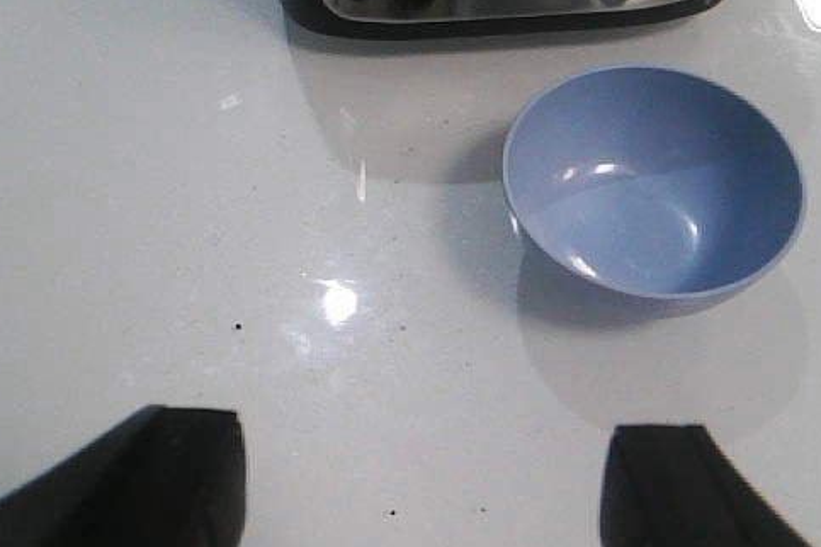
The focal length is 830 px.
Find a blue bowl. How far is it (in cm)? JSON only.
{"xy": [648, 179], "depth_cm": 43.1}
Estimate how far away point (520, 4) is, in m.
0.462
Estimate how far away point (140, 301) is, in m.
0.402
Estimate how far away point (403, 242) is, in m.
0.421
